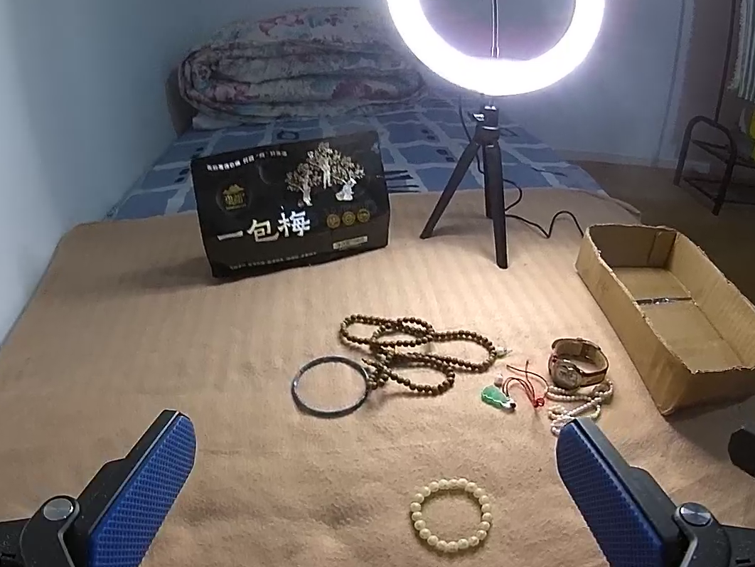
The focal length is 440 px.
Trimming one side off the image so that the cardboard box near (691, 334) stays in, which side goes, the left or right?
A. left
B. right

A

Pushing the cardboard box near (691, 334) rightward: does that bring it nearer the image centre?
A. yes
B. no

B

